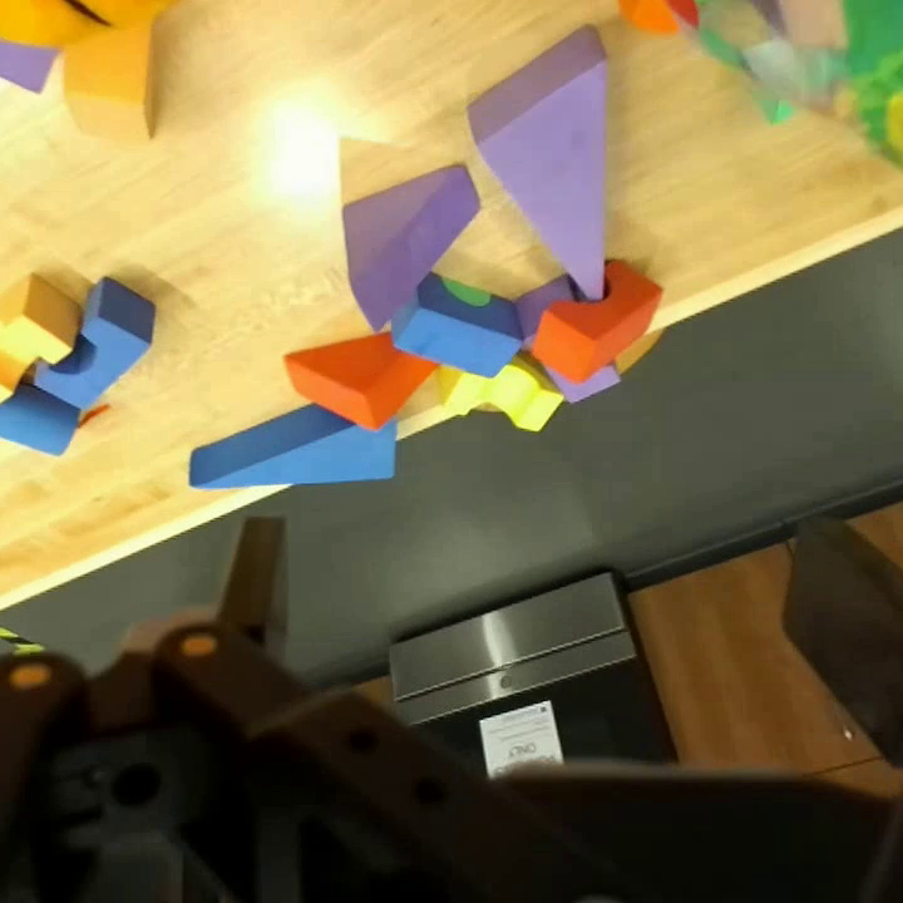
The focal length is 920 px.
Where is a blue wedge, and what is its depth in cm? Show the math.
Position in the image: (295, 449)
Endpoints: (290, 412), (294, 484)
Size in the image = √((294 - 290)² + (484 - 412)²) = 72 px
Real size ≈ 5.1 cm
Depth = focal length × real size / size in the image = 920 × 5.1 / 72 = 65.2 cm
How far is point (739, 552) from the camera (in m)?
2.617
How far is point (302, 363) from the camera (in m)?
0.610
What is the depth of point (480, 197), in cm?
53.5
